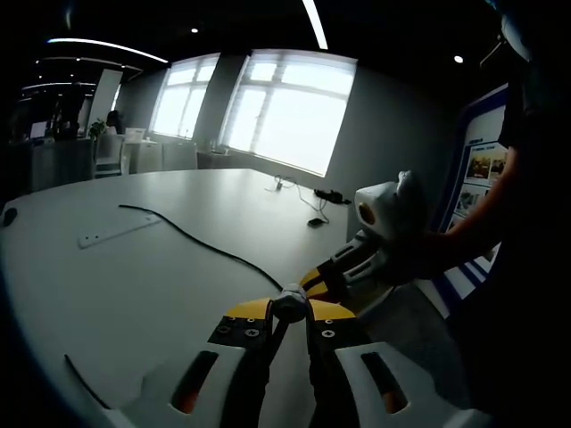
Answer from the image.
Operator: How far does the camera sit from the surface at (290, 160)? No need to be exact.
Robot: 100 inches
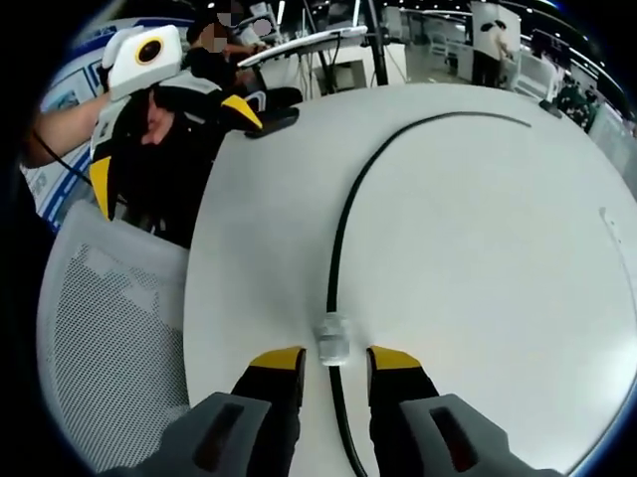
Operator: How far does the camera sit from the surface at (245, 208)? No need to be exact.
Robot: 9 inches
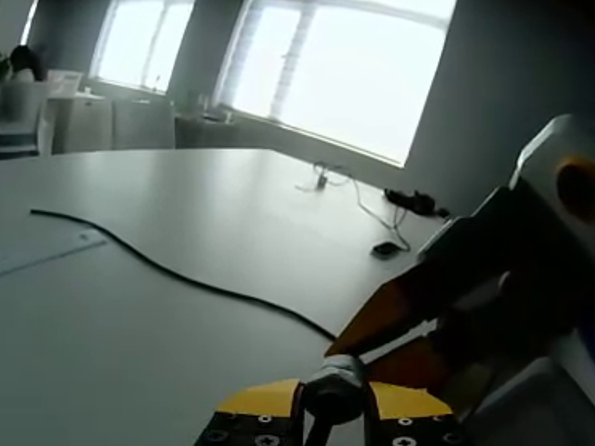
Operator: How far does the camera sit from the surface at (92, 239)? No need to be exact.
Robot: 21 inches
